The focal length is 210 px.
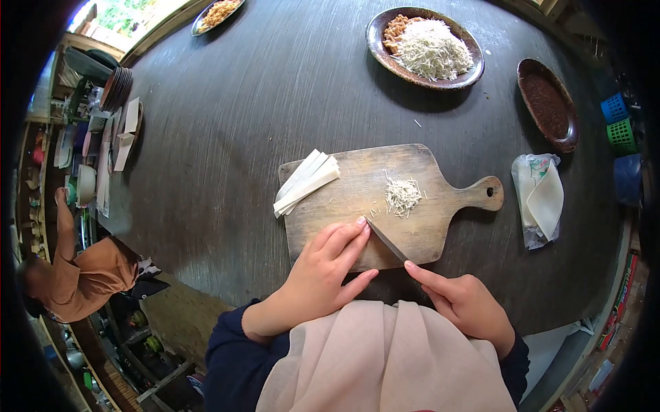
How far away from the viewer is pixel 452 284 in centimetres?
20.4

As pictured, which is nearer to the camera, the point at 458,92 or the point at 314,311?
the point at 314,311

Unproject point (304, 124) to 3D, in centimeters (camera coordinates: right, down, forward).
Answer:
(-4.3, -13.3, 29.0)

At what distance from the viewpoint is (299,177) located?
279 mm

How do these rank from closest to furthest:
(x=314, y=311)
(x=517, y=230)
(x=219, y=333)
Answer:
1. (x=314, y=311)
2. (x=517, y=230)
3. (x=219, y=333)

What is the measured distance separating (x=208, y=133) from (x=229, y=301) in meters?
0.32

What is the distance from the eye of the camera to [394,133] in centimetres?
26.9

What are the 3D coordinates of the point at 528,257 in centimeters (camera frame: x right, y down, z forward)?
(33.6, 7.4, 23.7)

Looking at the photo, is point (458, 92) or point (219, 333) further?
point (219, 333)

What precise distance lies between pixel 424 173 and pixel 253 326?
0.32m

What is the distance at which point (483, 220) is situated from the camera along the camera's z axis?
0.834 ft

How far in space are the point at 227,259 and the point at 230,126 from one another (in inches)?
9.15

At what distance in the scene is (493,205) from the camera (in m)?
0.23

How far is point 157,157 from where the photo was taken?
1.182 ft

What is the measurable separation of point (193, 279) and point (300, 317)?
284 mm

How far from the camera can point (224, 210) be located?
0.32m

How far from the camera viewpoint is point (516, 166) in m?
0.23

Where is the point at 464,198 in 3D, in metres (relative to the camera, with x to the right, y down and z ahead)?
(0.177, -0.021, 0.243)

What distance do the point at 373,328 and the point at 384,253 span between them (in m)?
0.11

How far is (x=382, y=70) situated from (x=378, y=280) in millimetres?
317

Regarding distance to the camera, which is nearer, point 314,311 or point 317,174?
point 314,311

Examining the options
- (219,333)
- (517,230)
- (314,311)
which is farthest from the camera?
(219,333)

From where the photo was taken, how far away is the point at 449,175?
10.18 inches
